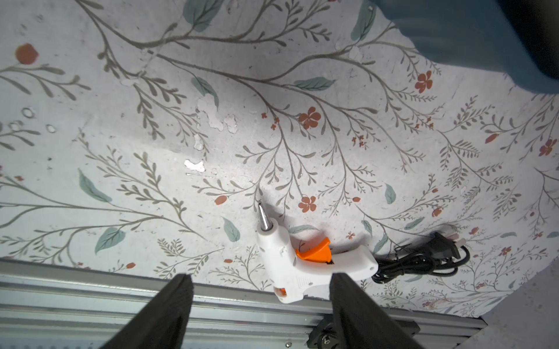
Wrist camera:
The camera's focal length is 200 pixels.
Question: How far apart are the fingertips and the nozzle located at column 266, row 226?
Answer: 7.7 centimetres

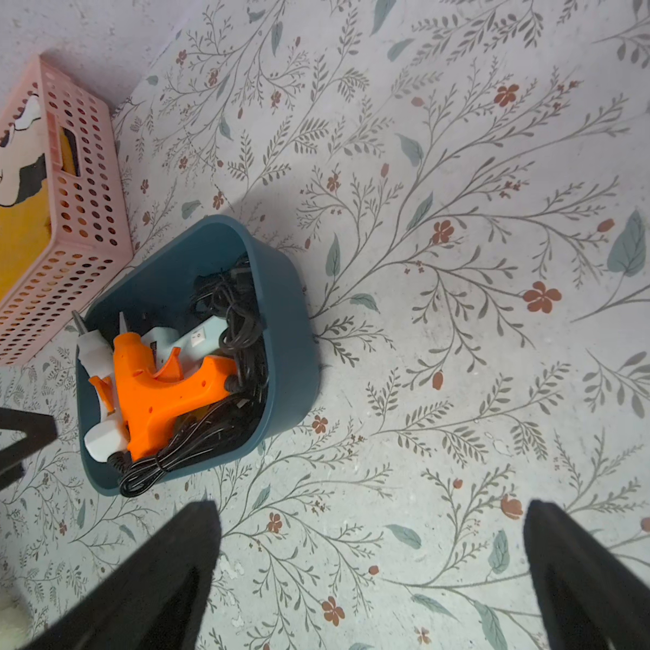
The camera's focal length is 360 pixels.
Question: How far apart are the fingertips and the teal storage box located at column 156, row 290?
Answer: 32.4 centimetres

